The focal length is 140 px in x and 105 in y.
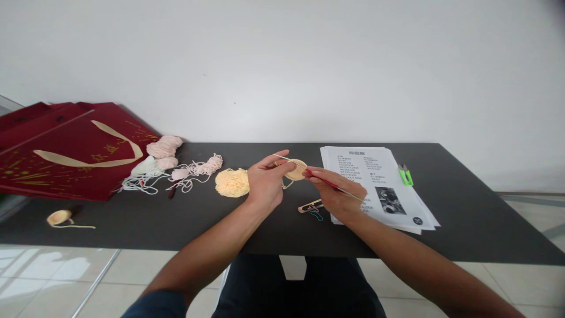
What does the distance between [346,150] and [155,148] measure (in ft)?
2.027

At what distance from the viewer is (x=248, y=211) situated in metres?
0.225

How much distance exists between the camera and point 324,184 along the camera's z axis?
0.233m

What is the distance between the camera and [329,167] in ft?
1.363

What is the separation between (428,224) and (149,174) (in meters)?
0.755

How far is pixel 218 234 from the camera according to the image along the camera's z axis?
0.221 m

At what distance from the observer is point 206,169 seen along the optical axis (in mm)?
403

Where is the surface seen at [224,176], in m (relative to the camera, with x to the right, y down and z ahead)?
(-0.145, 0.063, 0.356)

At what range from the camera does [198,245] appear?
227 millimetres

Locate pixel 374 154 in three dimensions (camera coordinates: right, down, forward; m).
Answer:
(0.315, -0.016, 0.451)

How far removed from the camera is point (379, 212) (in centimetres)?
32.0

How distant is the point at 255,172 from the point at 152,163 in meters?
0.411

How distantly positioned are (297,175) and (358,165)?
254 millimetres

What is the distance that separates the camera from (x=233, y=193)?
338 mm

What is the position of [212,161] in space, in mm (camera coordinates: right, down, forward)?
(-205, 13, 415)

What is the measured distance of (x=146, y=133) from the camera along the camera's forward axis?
0.454 m

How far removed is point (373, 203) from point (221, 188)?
0.381 metres
